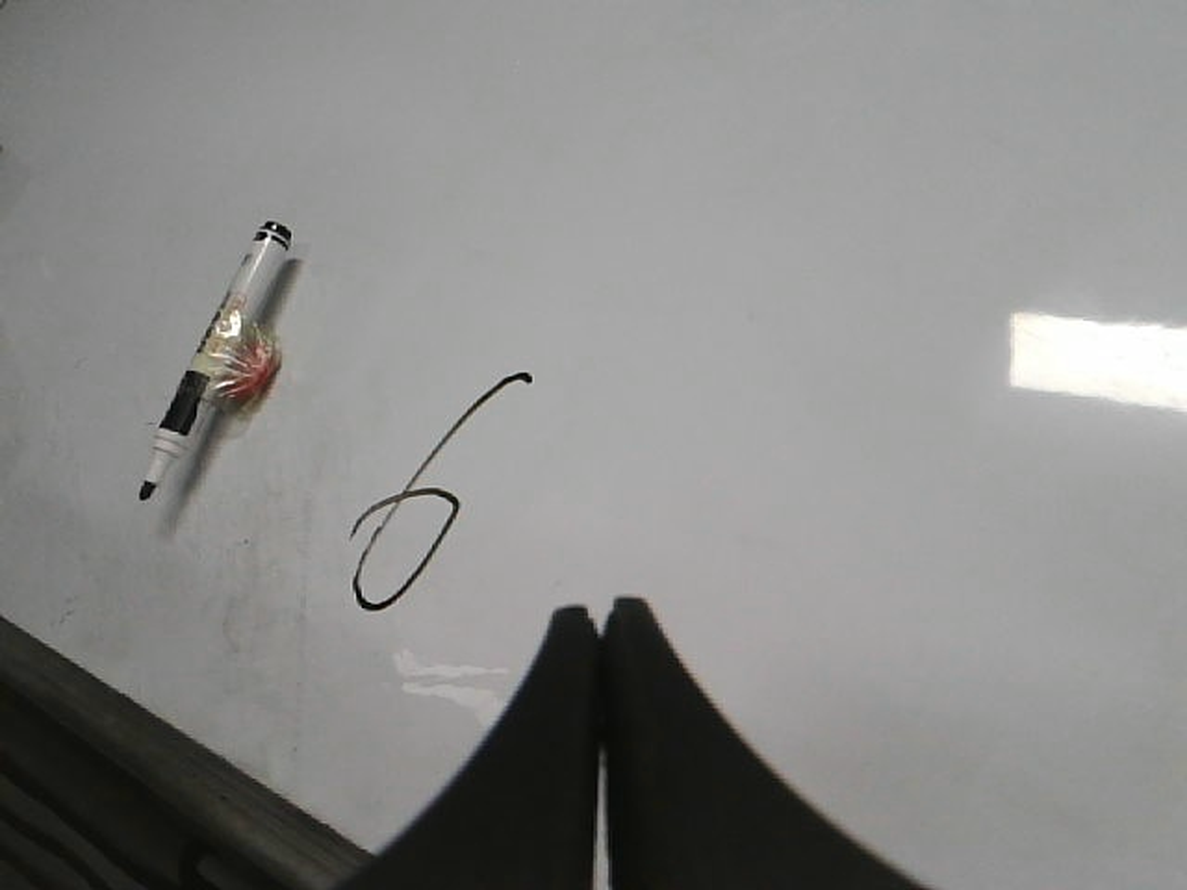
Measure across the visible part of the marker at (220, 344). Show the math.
Physical size ~ 14.2 cm
Edges: (142, 499), (281, 225)
Size in pixels = sqrt((281 - 142)**2 + (499 - 225)**2) = 307 px
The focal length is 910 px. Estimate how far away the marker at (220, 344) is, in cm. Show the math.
Distance from the camera = focal length * physical size / size in pixels = 910 * 14.2 / 307 = 42.1 cm
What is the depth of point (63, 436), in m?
0.49
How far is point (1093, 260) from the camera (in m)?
0.27
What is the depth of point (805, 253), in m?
0.31
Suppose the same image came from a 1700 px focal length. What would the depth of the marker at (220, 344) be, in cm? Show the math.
Distance from the camera = focal length * physical size / size in pixels = 1700 * 14.2 / 307 = 78.6 cm
